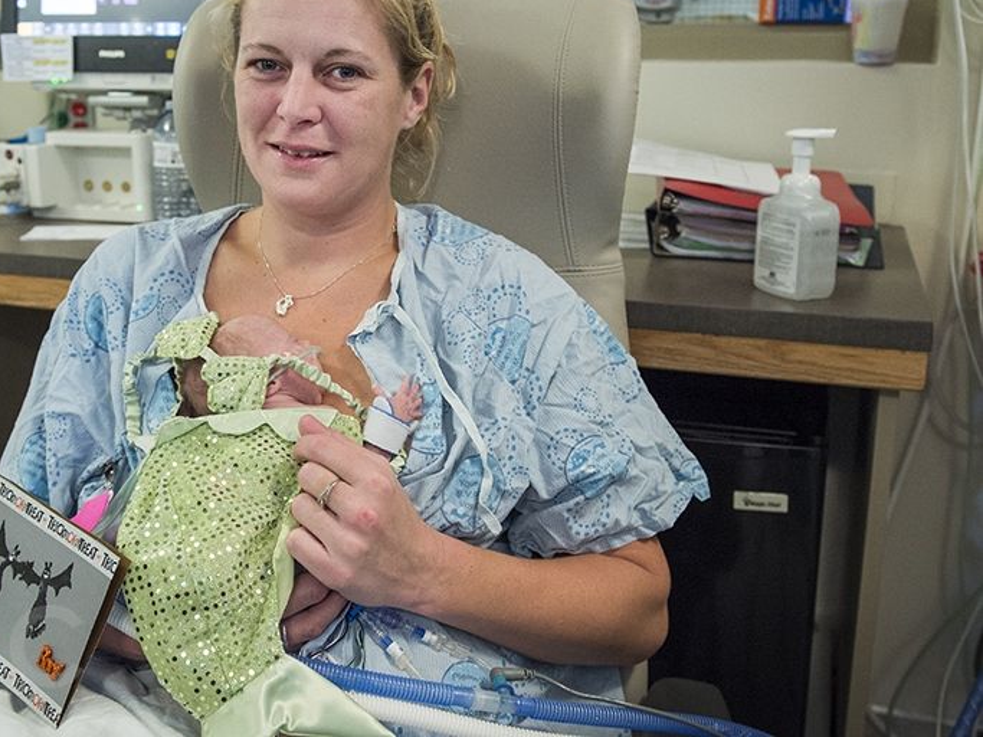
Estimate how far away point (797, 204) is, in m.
1.53
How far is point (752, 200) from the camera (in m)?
1.74
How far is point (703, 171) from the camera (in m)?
1.84
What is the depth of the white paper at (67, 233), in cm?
202.9
